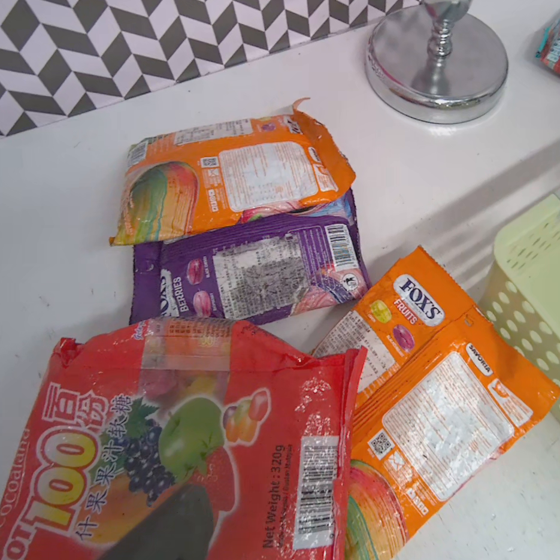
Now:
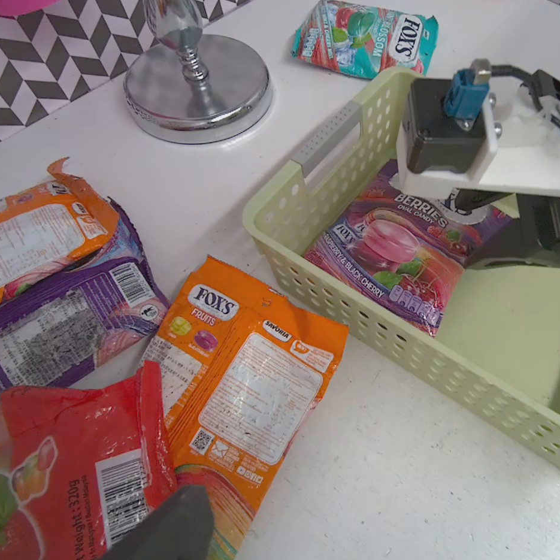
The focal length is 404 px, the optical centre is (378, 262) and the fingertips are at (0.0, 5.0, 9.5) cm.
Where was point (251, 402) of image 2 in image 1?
[436, 424]
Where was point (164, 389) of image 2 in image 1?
[360, 376]
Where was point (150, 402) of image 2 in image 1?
[354, 390]
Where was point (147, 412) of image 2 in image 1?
[350, 401]
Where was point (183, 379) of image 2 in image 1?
[374, 369]
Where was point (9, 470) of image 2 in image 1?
[222, 403]
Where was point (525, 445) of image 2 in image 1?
out of view
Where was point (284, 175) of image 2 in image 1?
[545, 210]
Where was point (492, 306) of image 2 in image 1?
out of view
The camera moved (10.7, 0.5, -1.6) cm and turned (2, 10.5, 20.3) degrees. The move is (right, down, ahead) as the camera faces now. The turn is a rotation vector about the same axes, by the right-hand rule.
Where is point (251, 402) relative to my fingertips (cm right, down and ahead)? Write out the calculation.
Match in image 1: (436, 424)
Lens distortion: small
Without the rotation = (436, 424) rotated by (-2, -10.5, -20.3) degrees = (418, 419)
Shift in x = 418 - 251 = 167 px
Pixels from centre = 418 - 378 = 40 px
Depth = (focal length * move right - pixels from centre * move ahead) / shift = (404 * 10.7 - 40 * (-1.6)) / 167 = (4322.8 - (-64)) / 167 = 4386.8 / 167 = 26.3 cm
Right of the camera ~ -8.3 cm
Down from the camera ~ 8.5 cm
From the fingertips = (right, down, depth) - fingertips = (-8.3, 8.5, 26.3) - (0.0, 5.0, 9.5) = (-8.3, 3.5, 16.8) cm
Between the fingers? no
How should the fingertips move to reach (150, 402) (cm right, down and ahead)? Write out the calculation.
Match in image 1: (354, 390)
Lens distortion: small
Without the rotation = (354, 390) rotated by (-2, -10.5, -20.3) degrees = (329, 421)
Shift in x = 329 - 150 = 179 px
Pixels from centre = 329 - 378 = -49 px
Depth = (focal length * move right - pixels from centre * move ahead) / shift = (404 * 10.7 - (-49) * (-1.6)) / 179 = (4322.8 - 78.4) / 179 = 4244.4 / 179 = 23.7 cm
Right of the camera ~ -13.5 cm
Down from the camera ~ 7.7 cm
From the fingertips = (right, down, depth) - fingertips = (-13.5, 7.7, 23.7) - (0.0, 5.0, 9.5) = (-13.5, 2.7, 14.2) cm
Between the fingers? no
